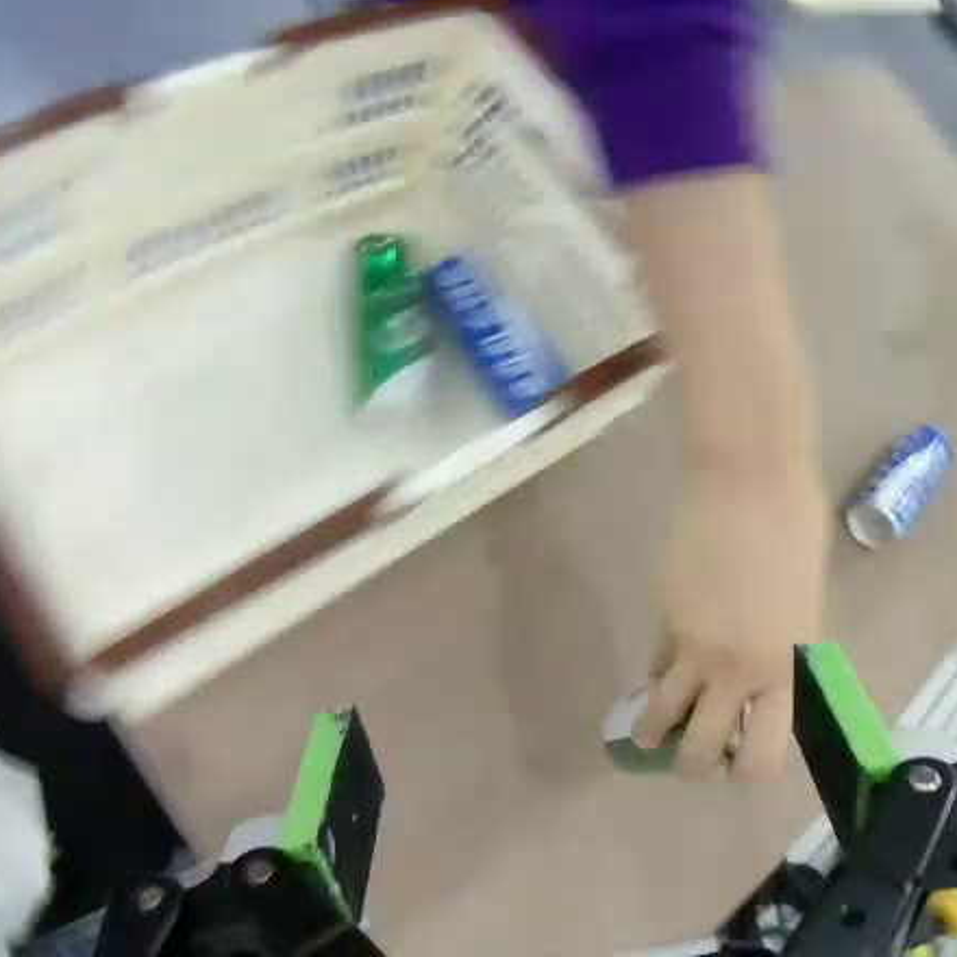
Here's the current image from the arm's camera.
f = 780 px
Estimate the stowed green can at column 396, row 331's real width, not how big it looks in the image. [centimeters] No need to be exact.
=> Looks like 5cm.
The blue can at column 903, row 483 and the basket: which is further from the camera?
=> The blue can is further away.
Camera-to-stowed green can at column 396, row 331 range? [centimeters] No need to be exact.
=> Its depth is about 50cm.
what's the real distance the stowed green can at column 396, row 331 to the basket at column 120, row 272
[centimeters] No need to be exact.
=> Close to 19cm.
